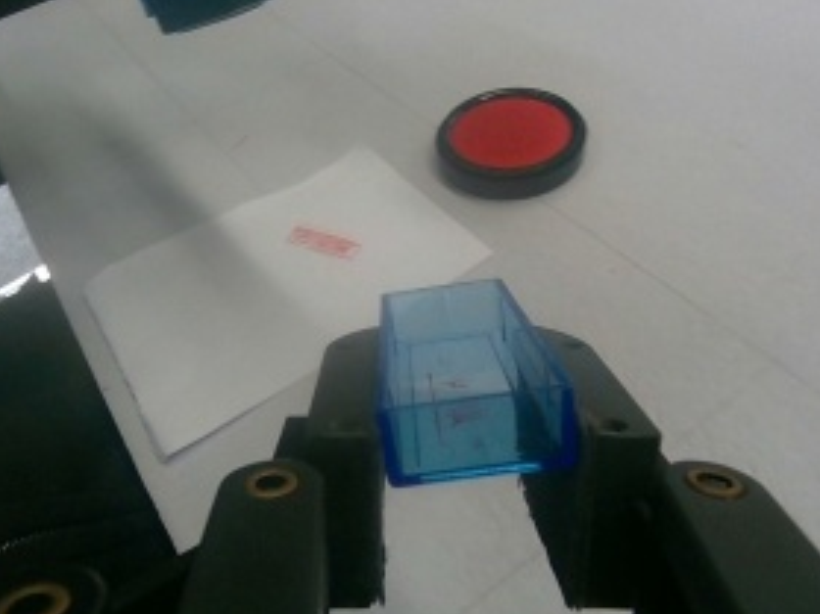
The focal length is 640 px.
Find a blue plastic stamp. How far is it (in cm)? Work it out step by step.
Location: (462, 418)
Opposite edges: (379, 390), (563, 370)
Size in pixels = √((563 - 379)² + (390 - 370)²) = 185 px
Actual size ≈ 2.4 cm
Distance from the camera = focal length · actual size / size in pixels = 640 · 2.4 / 185 = 8.3 cm
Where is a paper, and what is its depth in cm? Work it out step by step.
Location: (221, 309)
Opposite edges: (123, 370), (433, 202)
Size in pixels = √((433 - 123)² + (370 - 202)²) = 353 px
Actual size ≈ 15.2 cm
Distance from the camera = focal length · actual size / size in pixels = 640 · 15.2 / 353 = 27.6 cm
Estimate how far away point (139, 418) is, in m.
0.24
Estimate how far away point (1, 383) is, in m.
0.29
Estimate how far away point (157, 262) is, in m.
0.29
